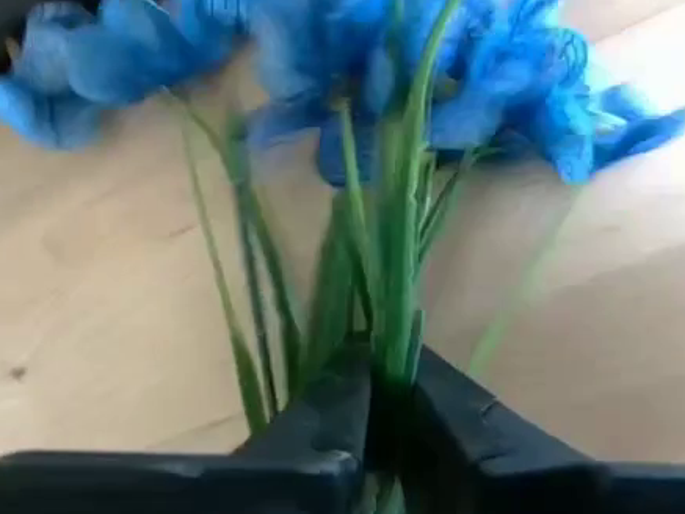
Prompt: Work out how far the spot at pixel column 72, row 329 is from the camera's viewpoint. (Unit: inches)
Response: 4.9 in.

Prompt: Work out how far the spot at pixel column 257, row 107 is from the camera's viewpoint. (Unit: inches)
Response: 4.4 in.

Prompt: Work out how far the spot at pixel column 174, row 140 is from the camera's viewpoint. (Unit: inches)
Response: 4.6 in.

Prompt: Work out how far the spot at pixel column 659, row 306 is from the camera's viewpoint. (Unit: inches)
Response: 4.4 in.

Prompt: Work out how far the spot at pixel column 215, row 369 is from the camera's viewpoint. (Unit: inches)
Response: 4.8 in.

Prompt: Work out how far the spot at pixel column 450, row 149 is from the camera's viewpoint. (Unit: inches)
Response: 4.2 in.

